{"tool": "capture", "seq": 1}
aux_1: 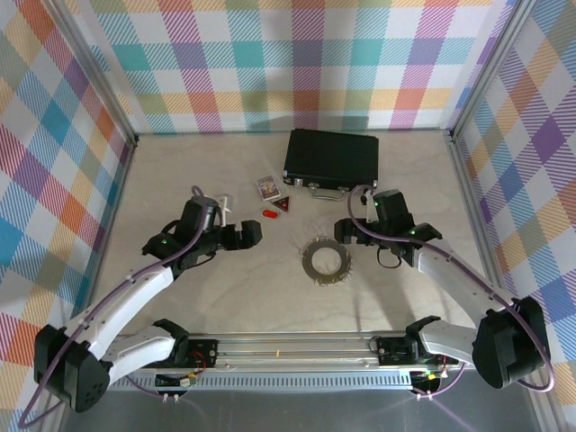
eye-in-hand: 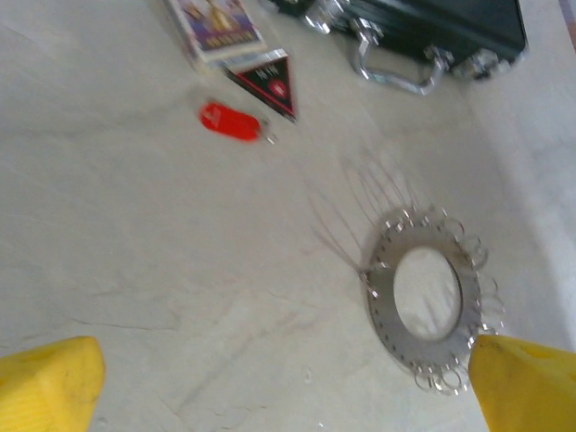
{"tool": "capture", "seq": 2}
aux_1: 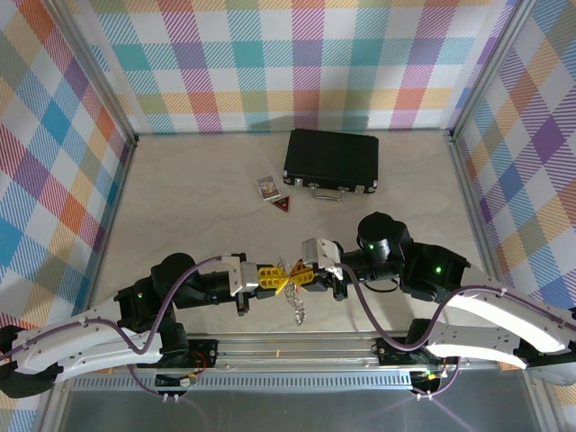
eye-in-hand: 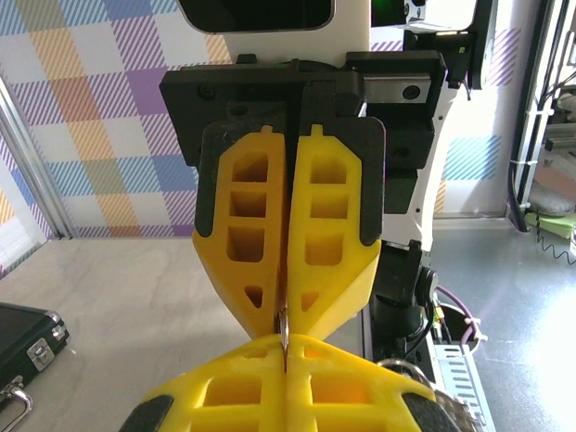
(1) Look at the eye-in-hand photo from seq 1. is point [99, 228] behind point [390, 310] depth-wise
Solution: Nope
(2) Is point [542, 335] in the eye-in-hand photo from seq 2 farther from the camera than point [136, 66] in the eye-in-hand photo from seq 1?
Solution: Yep
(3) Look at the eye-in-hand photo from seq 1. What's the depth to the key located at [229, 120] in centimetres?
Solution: 28.1
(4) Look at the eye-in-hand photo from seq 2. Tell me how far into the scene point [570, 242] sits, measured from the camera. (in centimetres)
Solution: 62.1
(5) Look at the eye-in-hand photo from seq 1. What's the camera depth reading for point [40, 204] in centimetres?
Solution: 21.5
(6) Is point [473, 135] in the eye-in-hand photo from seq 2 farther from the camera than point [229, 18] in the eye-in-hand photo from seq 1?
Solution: Yep
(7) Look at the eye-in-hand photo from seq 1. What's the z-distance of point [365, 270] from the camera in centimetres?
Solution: 31.1
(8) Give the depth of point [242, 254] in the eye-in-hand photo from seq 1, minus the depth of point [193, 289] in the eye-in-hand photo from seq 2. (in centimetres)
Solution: -36.9
